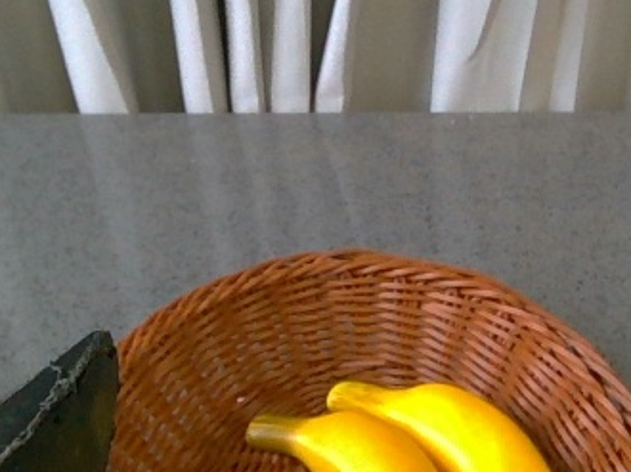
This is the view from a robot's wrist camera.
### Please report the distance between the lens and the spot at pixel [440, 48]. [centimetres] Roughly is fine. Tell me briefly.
Roughly 61 cm.

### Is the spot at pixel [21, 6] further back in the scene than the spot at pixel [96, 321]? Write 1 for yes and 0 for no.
1

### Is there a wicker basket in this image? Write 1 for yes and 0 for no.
1

